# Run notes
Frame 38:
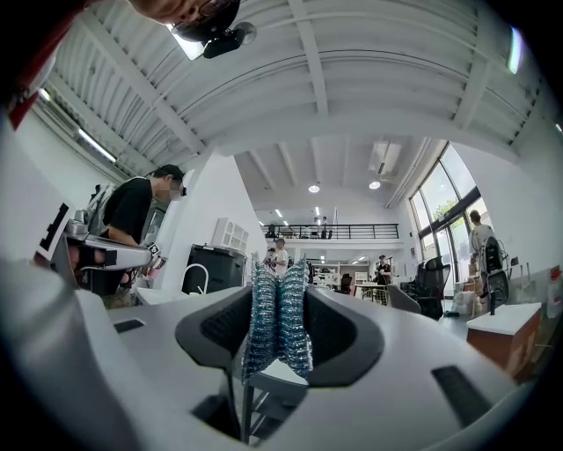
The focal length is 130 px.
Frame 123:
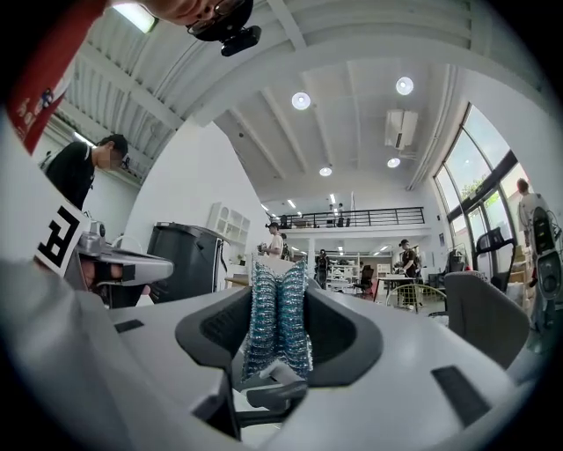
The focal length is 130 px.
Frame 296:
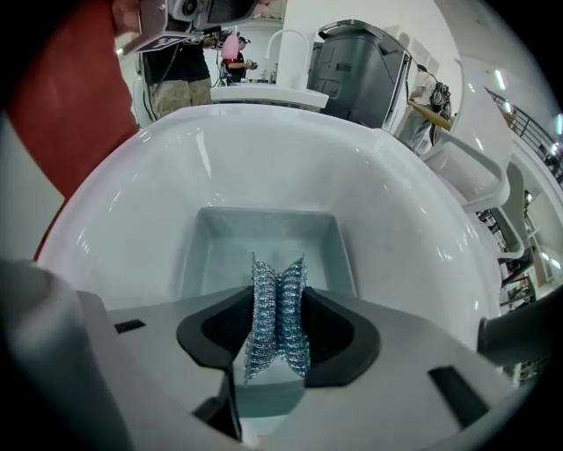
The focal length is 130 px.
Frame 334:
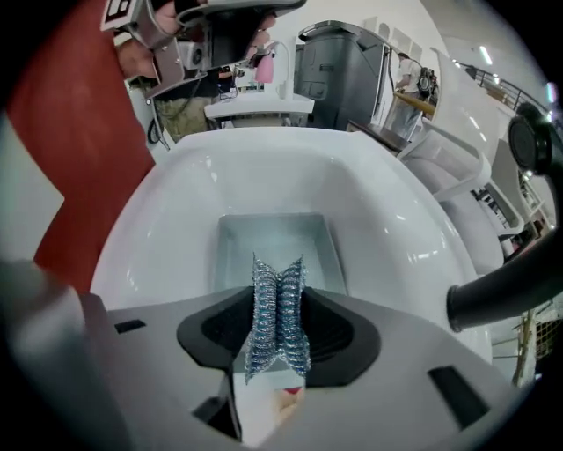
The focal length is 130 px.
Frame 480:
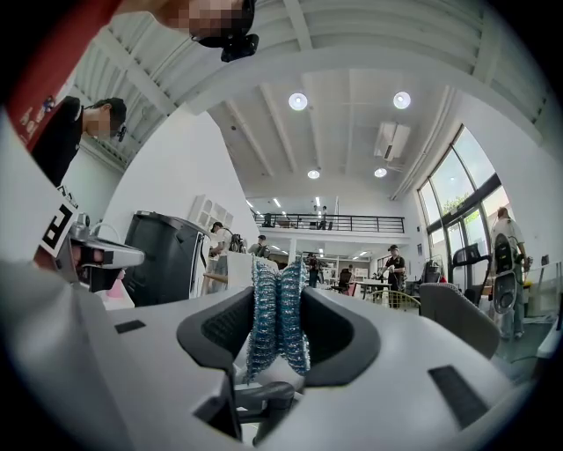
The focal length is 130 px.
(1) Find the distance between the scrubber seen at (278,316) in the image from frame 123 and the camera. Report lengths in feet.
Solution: 0.3
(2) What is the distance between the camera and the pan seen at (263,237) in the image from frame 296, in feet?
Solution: 0.5
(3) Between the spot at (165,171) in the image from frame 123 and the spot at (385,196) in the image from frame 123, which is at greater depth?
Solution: spot at (385,196) in the image from frame 123
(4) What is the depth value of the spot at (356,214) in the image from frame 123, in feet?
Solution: 17.0
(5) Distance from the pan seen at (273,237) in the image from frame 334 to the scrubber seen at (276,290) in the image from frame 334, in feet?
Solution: 0.4
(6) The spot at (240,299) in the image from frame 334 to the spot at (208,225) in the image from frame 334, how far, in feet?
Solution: 0.6
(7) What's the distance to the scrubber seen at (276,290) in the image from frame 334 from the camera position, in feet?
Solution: 0.3
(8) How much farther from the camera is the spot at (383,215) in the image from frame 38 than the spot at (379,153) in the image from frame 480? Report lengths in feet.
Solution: 4.6
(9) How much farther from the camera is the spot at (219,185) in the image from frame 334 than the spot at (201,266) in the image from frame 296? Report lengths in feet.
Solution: 0.3
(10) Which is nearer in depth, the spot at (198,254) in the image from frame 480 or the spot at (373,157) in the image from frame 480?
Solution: spot at (198,254) in the image from frame 480
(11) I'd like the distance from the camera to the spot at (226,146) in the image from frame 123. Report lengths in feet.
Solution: 8.9
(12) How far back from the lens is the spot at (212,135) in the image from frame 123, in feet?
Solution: 7.3
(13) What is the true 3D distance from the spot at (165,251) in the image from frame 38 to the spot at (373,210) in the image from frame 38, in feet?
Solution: 22.6
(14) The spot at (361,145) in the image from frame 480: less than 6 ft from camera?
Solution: No.
